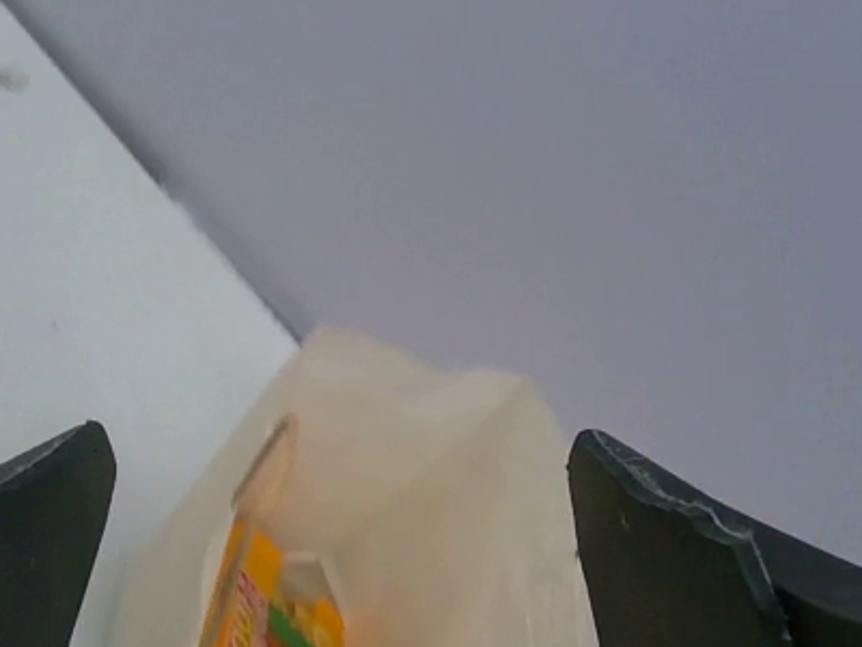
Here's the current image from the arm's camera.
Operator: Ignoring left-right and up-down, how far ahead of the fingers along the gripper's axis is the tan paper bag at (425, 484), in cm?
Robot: 16.9
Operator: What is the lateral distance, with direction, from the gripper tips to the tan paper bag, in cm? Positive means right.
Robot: +3.4
